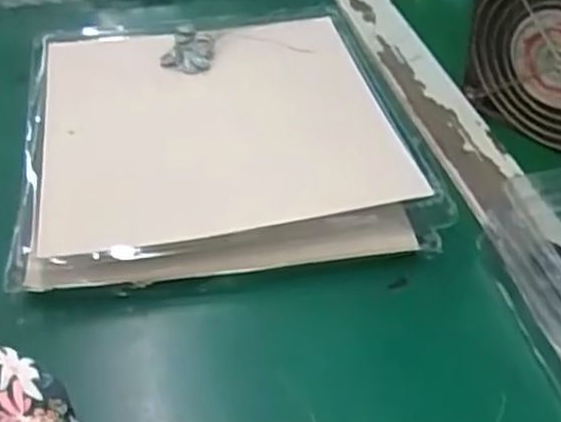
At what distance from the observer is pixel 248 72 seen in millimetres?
452

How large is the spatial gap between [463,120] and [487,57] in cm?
4.2

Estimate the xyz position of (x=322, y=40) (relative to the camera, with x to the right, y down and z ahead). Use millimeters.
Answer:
(28, -112, 477)

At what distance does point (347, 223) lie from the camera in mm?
356

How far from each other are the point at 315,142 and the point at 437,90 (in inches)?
3.76

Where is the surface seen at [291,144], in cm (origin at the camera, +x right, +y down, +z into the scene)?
(0.7, -4.1, 44.1)

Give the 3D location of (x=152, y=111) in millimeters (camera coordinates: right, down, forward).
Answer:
(-78, -61, 441)

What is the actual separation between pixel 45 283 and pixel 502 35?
0.293m

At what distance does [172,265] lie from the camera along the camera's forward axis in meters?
0.337

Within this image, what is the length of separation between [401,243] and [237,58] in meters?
0.173

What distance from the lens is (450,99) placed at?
0.472 metres

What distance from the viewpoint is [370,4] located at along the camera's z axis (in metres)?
0.580

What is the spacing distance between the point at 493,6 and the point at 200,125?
18.8 centimetres

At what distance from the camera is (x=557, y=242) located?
361 millimetres

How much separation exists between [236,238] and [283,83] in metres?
0.143

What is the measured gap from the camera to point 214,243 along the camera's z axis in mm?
340

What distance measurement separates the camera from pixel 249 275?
0.361 meters

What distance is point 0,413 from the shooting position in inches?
8.38
